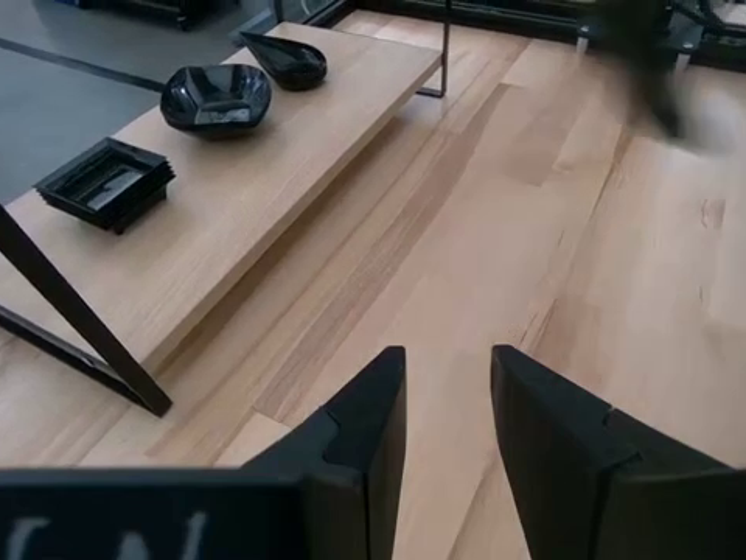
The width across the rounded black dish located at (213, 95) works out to 8.6 cm.
